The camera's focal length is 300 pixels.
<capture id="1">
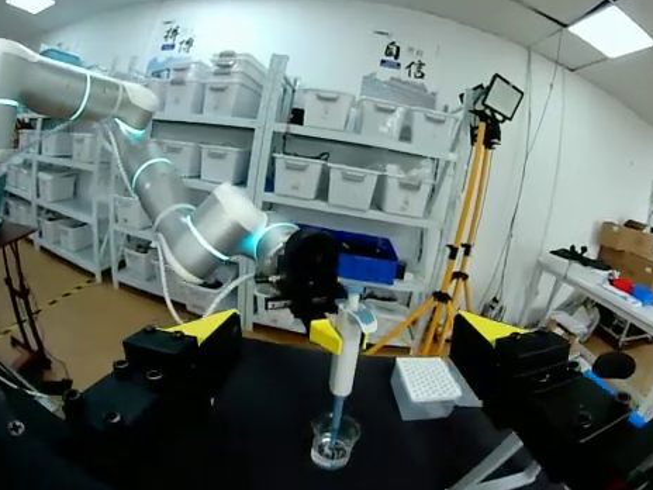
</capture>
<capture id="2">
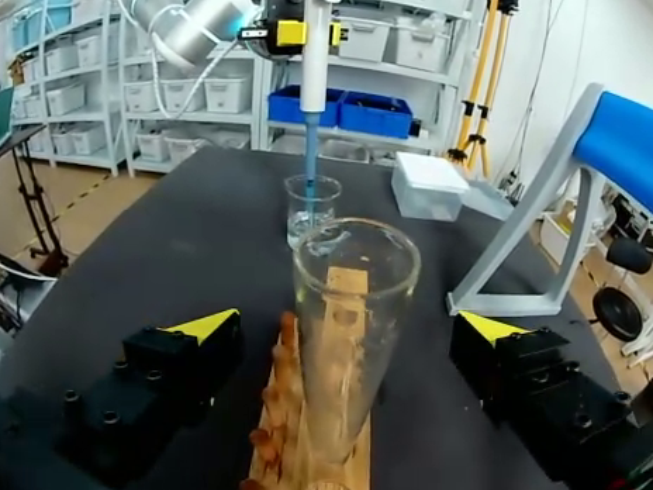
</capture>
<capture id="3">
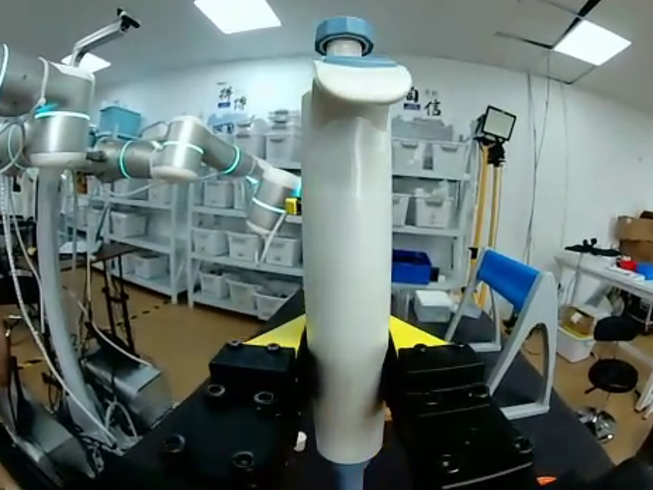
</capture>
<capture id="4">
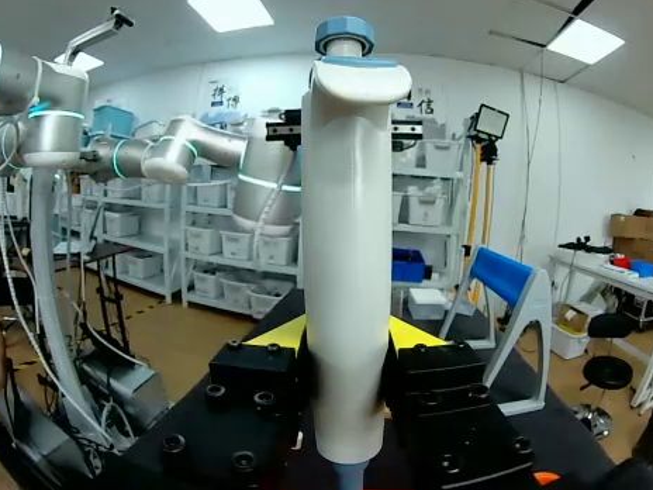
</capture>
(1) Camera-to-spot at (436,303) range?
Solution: approx. 0.87 m
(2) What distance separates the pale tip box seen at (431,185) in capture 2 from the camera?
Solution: approx. 0.43 m
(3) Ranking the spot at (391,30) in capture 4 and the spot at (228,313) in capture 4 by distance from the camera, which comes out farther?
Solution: the spot at (228,313) in capture 4
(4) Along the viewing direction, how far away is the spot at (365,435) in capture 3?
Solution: approx. 0.09 m
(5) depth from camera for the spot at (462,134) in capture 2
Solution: approx. 1.47 m
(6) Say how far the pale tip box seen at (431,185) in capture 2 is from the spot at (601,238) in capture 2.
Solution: approx. 2.87 m
